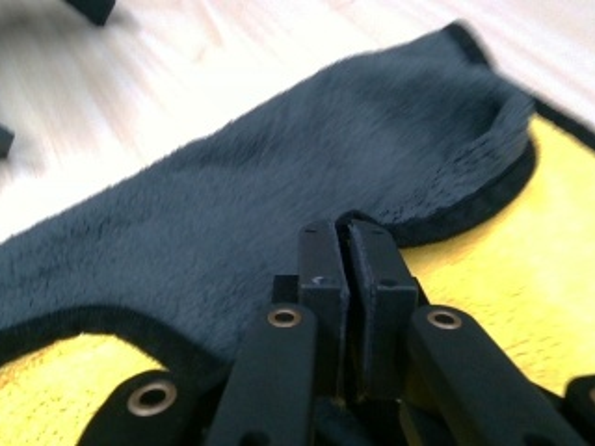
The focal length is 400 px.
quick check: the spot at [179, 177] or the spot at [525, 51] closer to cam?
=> The spot at [179, 177]
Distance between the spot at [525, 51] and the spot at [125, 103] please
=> 19.0cm
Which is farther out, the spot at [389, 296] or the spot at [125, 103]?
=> The spot at [125, 103]
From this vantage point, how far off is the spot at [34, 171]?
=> 16.4cm
